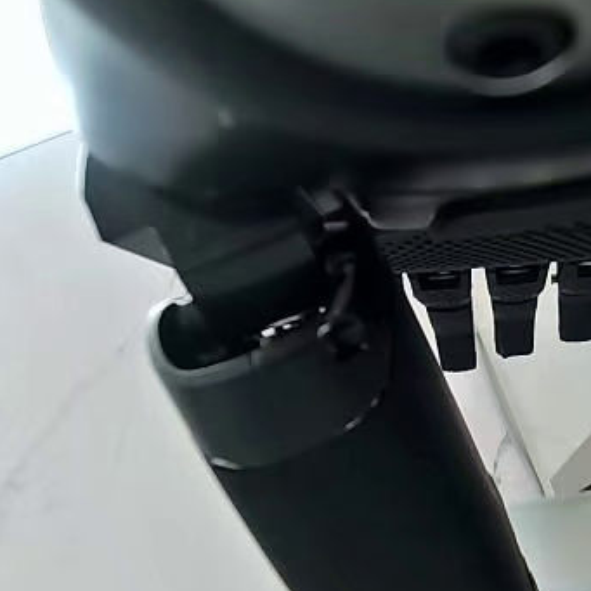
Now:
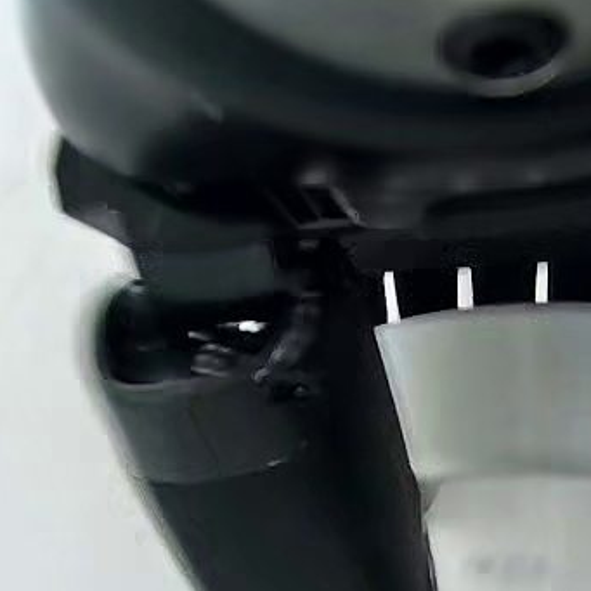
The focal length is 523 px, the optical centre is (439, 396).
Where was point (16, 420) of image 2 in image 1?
[142, 572]
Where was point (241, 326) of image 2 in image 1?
moved
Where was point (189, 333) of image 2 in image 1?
on the gripper
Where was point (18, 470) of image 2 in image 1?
out of view
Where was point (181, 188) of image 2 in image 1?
on the gripper
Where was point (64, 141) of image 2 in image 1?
on the gripper
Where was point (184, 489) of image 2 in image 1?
on the gripper
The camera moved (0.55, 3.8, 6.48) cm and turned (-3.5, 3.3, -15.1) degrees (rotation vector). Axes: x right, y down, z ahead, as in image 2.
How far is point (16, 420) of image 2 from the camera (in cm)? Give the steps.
Match in image 1: (142, 572)
Lens distortion: small
Corrected for the turn = (142, 572) rotated by (3.5, -3.3, 15.1) degrees = (73, 455)
Parallax in x = 73 - 16 = 57 px
Pixels from centre = 73 - 439 = -366 px
Depth = (focal length · move right - pixels from centre · move ahead) / parallax = (523 · 0.55 - (-366) · 6.48) / 57 = (287.65 - (-2371.68)) / 57 = 2659.33 / 57 = 46.7 cm
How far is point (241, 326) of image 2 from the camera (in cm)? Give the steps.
Match in image 1: it moved, so can't triangulate
Depth by eye ≈ 6.0 cm
